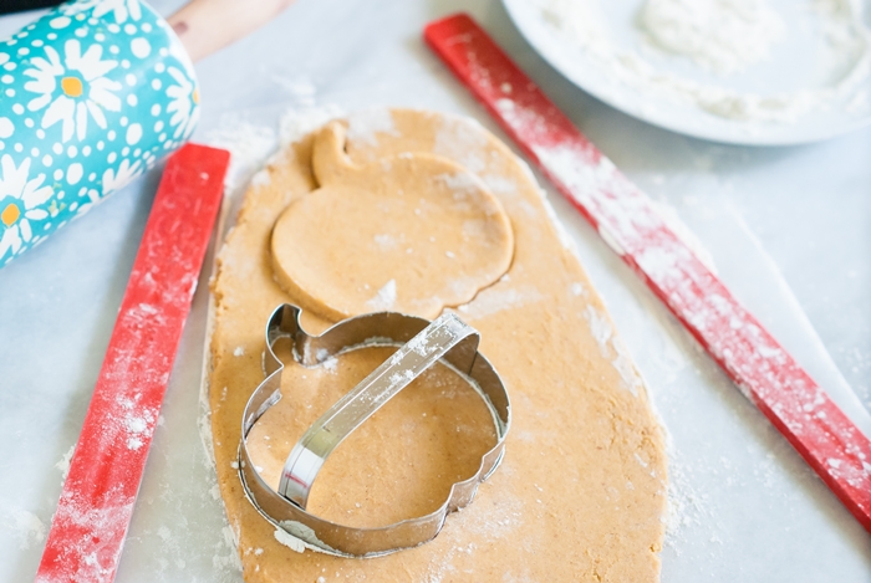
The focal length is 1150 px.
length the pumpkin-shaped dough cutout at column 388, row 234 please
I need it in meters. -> ~0.085 m
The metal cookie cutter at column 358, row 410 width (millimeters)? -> ~82 mm
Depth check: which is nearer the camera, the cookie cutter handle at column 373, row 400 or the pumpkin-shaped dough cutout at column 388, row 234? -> the cookie cutter handle
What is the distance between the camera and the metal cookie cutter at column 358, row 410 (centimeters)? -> ~33.5 cm
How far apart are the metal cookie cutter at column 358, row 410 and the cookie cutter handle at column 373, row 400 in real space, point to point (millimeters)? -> ~6 mm
